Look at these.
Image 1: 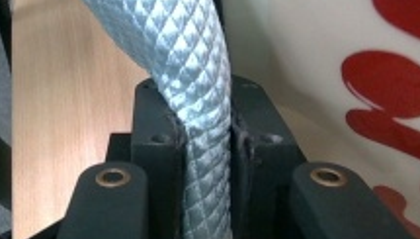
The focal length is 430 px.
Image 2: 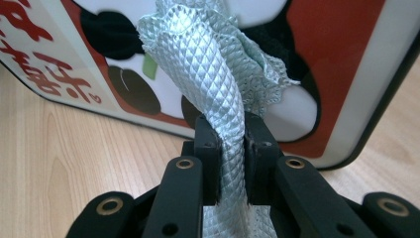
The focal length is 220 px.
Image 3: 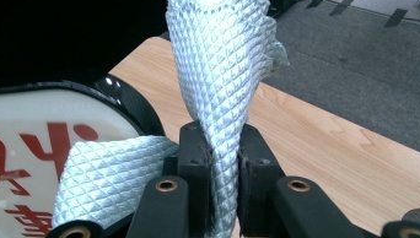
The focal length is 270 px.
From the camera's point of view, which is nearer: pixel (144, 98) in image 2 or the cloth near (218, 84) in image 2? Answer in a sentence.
I'd say the cloth near (218, 84) in image 2.
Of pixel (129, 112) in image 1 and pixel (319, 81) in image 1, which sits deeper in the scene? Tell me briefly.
pixel (129, 112) in image 1
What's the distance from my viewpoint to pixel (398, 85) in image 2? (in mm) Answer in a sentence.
It's about 74 millimetres away.
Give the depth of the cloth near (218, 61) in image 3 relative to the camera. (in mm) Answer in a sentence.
That's 86 millimetres.
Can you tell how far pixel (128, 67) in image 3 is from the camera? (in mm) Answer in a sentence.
Pixel (128, 67) in image 3 sits about 534 millimetres away.
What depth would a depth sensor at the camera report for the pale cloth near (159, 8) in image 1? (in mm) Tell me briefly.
76 millimetres or so.
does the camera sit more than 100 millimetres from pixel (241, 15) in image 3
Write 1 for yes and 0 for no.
0
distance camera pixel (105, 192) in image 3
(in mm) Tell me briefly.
Roughly 78 millimetres from the viewpoint.
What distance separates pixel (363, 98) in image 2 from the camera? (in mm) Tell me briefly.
Somewhere near 82 millimetres.
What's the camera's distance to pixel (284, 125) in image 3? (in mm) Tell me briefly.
Close to 387 millimetres.
